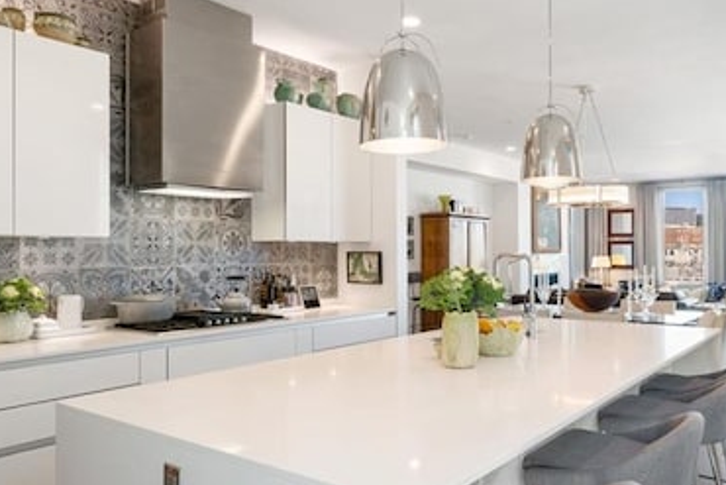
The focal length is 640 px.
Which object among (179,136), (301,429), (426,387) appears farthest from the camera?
(179,136)

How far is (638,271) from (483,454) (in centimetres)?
1054

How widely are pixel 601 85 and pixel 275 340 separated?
11.7 feet

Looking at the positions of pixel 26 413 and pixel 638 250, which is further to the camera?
pixel 638 250

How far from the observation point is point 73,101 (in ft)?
10.7

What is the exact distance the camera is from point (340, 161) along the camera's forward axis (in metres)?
4.78

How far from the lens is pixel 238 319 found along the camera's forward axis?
3.79 m

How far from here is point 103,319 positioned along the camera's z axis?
3.65 m

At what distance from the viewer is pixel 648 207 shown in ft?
37.4

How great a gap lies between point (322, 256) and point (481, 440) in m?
3.78

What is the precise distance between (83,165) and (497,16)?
97.5 inches

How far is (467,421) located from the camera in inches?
61.2

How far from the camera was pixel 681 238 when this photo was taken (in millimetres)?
11224

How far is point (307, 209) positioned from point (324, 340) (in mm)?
919

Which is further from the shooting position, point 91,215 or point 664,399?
point 91,215

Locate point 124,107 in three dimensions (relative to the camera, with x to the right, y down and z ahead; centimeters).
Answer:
(-135, -78, 381)

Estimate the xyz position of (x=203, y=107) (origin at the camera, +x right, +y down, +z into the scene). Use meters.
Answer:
(-0.91, -0.78, 3.80)

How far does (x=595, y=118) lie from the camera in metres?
6.69

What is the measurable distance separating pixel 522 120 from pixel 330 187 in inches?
120

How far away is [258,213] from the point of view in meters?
4.49

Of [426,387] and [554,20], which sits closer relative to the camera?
[426,387]

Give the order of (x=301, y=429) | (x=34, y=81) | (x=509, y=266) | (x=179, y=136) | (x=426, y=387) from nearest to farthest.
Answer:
(x=301, y=429), (x=426, y=387), (x=34, y=81), (x=179, y=136), (x=509, y=266)

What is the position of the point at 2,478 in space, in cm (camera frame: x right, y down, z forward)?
(-144, 95, 272)
